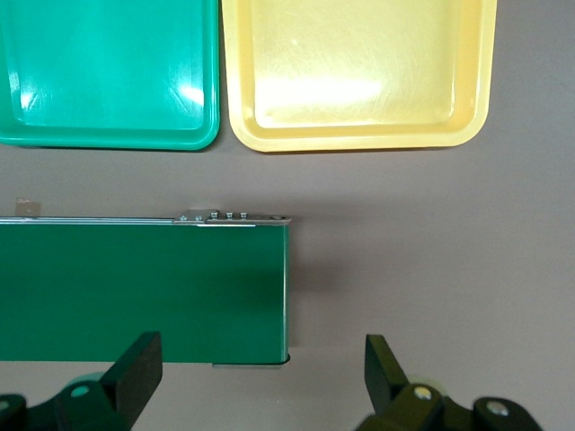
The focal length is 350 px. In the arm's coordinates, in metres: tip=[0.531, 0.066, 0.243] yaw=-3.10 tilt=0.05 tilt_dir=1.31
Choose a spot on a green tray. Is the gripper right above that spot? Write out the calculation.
Green tray: at (109, 74)
Where the gripper would land: (279, 247)
Gap right in the image ≈ -0.183 m
Gap up in the image ≈ 0.180 m
Image right, in the arm's axes = (cos(yaw), sin(yaw)) = (cos(-3.10), sin(-3.10)) = (-0.999, -0.042)
Image up, in the arm's axes = (-sin(yaw), cos(yaw)) = (0.042, -0.999)
Move = gap right * image right + gap up * image up = -0.183 * (-0.999, -0.042) + 0.180 * (0.042, -0.999) = (0.190, -0.172) m
Target = tip + move = (0.531, 0.066) + (0.190, -0.172) = (0.721, -0.106) m
Length of the move = sqrt(0.190^2 + (-0.172)^2) = 0.256 m
Lined up (within 0.02 m)? 0.256 >= 0.02, so no
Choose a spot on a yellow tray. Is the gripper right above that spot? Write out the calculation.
Yellow tray: at (328, 74)
Where the gripper would land: (279, 247)
Gap right in the image ≈ 0.054 m
Gap up in the image ≈ 0.175 m
Image right, in the arm's axes = (cos(yaw), sin(yaw)) = (cos(-3.10), sin(-3.10)) = (-0.999, -0.042)
Image up, in the arm's axes = (-sin(yaw), cos(yaw)) = (0.042, -0.999)
Move = gap right * image right + gap up * image up = 0.054 * (-0.999, -0.042) + 0.175 * (0.042, -0.999) = (-0.047, -0.177) m
Target = tip + move = (0.531, 0.066) + (-0.047, -0.177) = (0.484, -0.111) m
Length of the move = sqrt((-0.047)^2 + (-0.177)^2) = 0.183 m
Lined up (within 0.02 m)? 0.183 >= 0.02, so no
